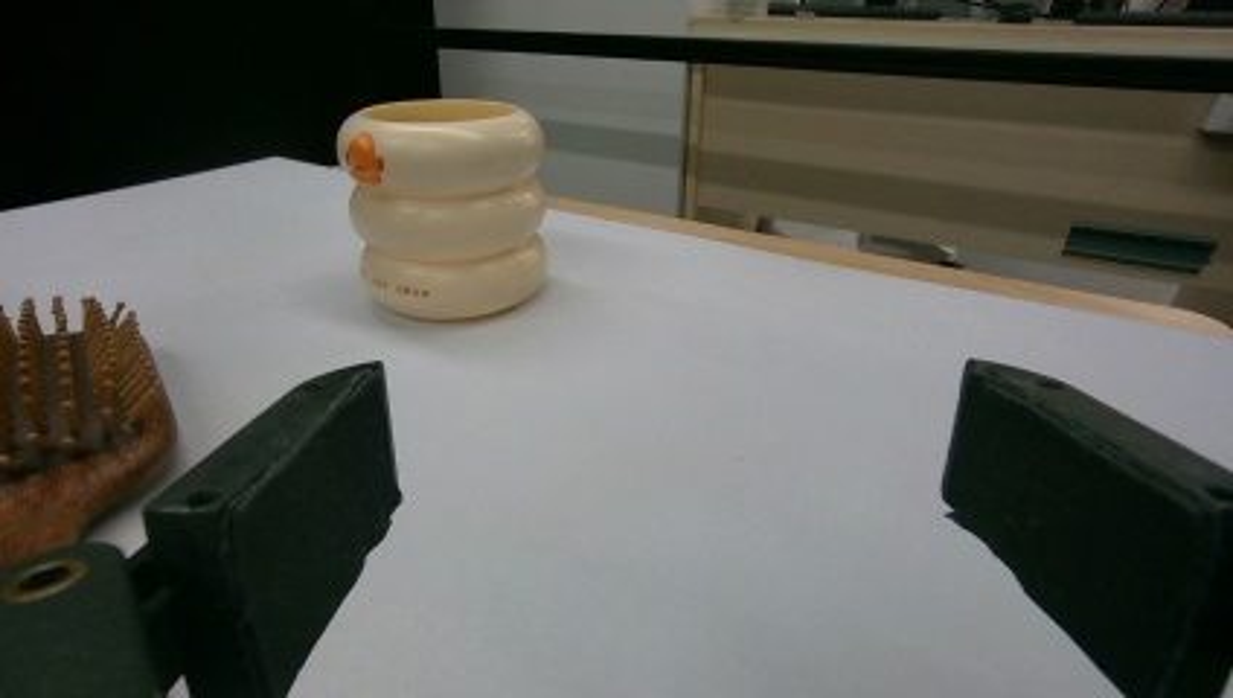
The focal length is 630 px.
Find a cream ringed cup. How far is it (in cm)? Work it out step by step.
Location: (443, 205)
Opposite edges: (350, 214), (544, 205)
Size in pixels = sqrt((544 - 350)^2 + (214 - 205)^2) = 194 px
Real size: about 9.7 cm
Distance = focal length * real size / size in pixels = 630 * 9.7 / 194 = 31.5 cm
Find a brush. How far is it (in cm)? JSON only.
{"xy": [71, 423], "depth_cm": 21.0}
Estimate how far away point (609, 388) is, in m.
0.276
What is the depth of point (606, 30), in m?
1.464
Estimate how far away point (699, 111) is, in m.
1.483
